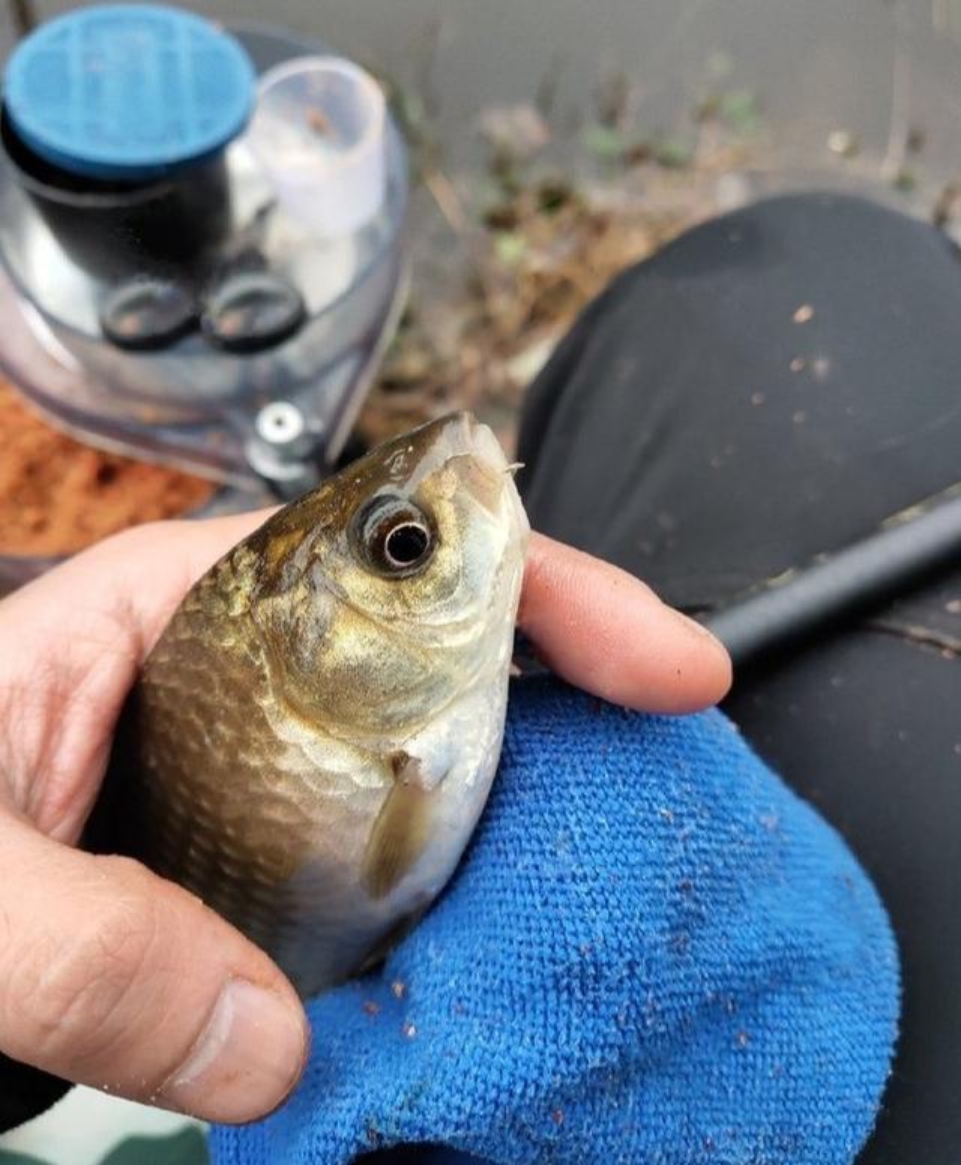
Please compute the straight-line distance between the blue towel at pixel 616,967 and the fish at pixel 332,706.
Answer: It's about 0.060 meters.
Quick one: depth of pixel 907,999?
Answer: Depth: 0.314 meters.
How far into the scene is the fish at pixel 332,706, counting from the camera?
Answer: Estimated at 0.284 meters.
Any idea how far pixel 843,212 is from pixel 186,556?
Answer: Close to 0.162 meters.
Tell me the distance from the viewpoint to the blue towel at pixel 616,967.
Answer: Roughly 0.277 meters from the viewpoint.
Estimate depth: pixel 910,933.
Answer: It's about 0.318 meters away.
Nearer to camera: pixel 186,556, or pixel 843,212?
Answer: Pixel 186,556 is the nearer one.
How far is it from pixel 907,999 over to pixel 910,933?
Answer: Just about 0.012 meters.
